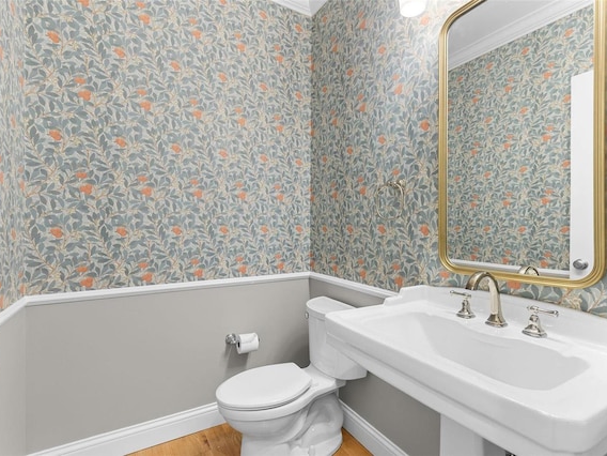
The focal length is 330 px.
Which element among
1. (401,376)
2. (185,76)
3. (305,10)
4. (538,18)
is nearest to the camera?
(401,376)

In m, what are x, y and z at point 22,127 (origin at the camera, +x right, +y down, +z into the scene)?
(-1.26, -0.45, 1.51)

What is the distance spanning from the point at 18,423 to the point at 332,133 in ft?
6.82

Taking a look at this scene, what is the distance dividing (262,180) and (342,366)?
1.18 metres

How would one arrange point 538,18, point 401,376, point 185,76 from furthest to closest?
point 185,76 > point 538,18 > point 401,376

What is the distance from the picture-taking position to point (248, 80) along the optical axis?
2026 millimetres

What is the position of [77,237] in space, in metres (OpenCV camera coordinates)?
(-1.09, 0.04, 1.62)

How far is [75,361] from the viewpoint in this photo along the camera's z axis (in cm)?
161

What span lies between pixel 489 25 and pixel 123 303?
6.70 feet

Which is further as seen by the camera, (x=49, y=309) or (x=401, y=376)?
(x=49, y=309)

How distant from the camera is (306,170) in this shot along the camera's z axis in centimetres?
226

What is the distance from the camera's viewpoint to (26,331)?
1.52m

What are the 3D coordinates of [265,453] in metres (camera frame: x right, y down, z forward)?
(-0.17, 1.03, 1.52)

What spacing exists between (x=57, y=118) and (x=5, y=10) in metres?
0.43

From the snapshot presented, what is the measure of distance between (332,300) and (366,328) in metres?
0.87

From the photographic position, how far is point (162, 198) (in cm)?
180

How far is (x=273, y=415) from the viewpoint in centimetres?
144

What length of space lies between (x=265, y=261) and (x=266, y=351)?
1.83ft

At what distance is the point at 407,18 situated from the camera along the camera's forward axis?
1.53 metres

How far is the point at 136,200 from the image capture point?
174cm

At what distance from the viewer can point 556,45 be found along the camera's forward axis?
1.04 metres

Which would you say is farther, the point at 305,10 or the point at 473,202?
the point at 305,10

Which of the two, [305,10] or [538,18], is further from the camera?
[305,10]
